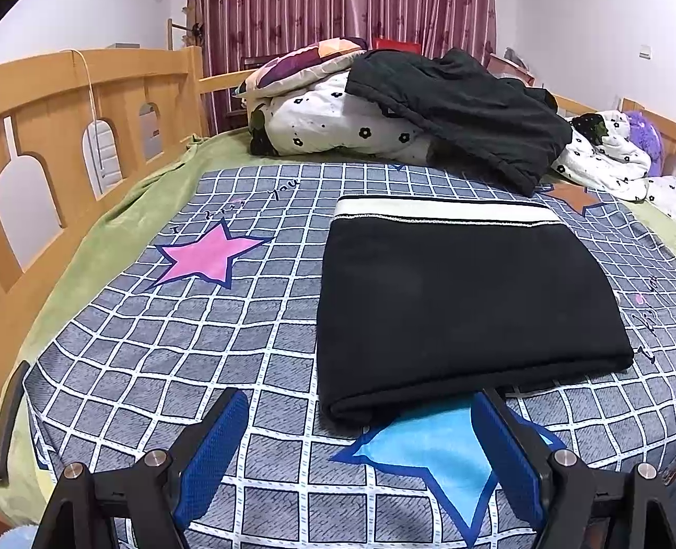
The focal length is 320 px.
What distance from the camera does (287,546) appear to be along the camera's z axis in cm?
13.9

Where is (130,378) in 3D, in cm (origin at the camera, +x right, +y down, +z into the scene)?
(-19.1, 8.8, 23.7)

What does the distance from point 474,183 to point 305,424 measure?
0.580 metres

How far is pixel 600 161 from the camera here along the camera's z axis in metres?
0.820

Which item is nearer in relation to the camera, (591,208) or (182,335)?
(182,335)

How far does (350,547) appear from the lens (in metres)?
0.139

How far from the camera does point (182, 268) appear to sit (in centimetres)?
39.5

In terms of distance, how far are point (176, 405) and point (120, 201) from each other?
588mm

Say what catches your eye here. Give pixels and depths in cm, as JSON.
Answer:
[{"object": "checked bedspread", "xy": [198, 339], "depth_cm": 28.6}, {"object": "blue star", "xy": [439, 444], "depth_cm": 19.0}]

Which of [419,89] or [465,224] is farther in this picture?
[419,89]

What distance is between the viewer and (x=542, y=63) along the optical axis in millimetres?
1606

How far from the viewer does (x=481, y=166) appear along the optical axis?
61.8cm

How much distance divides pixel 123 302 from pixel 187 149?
82.3 cm

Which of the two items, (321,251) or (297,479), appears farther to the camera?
(321,251)

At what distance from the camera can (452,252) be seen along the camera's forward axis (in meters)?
0.319

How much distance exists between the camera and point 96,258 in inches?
16.74

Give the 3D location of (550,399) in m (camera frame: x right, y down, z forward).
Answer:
(0.175, 0.100, 0.207)

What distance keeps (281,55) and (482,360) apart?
98.11 inches
